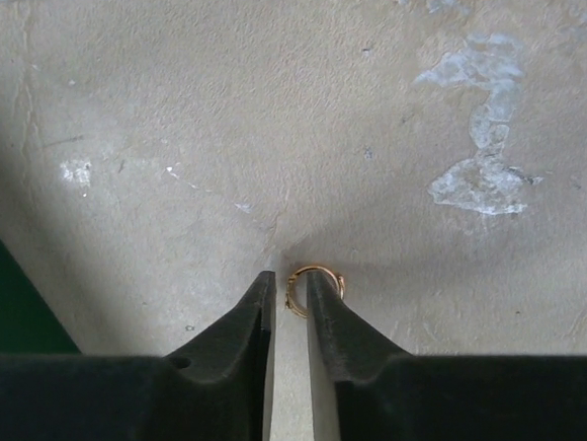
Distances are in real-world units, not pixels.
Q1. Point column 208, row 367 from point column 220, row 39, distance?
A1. Approx. 0.106 metres

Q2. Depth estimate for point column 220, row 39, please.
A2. Approx. 0.139 metres

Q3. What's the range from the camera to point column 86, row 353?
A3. Approx. 0.176 metres

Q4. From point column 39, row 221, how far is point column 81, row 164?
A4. Approx. 0.027 metres

